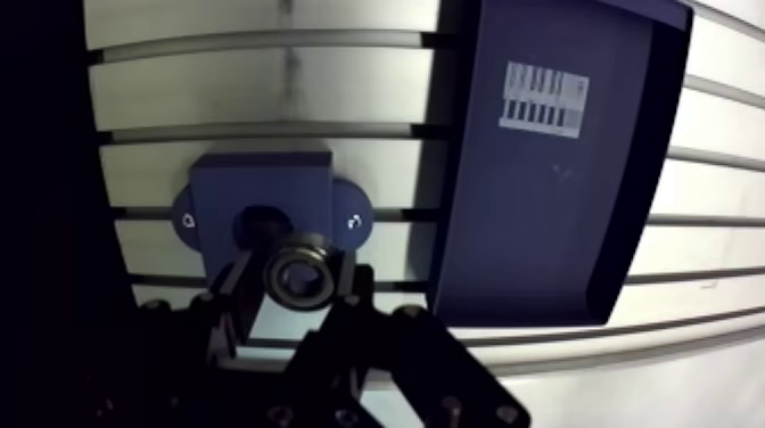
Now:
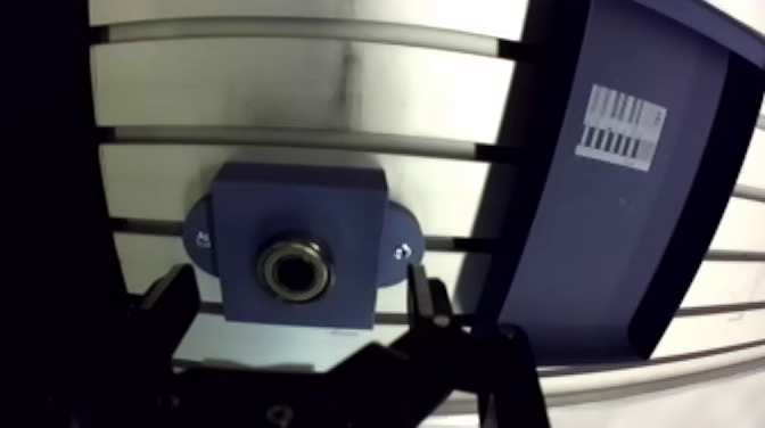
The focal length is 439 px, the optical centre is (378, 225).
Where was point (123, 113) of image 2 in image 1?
[117, 119]
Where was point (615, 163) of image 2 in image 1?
[541, 132]
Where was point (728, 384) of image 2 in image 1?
[711, 354]
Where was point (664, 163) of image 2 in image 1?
[594, 129]
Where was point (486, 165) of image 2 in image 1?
[418, 142]
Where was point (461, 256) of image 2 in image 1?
[407, 226]
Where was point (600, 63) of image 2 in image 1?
[511, 43]
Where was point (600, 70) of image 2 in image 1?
[512, 48]
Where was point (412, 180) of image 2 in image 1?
[357, 159]
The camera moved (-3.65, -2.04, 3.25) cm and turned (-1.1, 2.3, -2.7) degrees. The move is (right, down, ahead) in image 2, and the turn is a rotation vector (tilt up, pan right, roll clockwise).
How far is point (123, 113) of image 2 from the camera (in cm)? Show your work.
Match in image 1: (117, 119)
Lens distortion: too large to triangulate
Depth by eye ≈ 17.6 cm
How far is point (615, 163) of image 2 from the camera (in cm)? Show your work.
Match in image 1: (541, 132)
Lens distortion: too large to triangulate
Depth by eye ≈ 19.8 cm
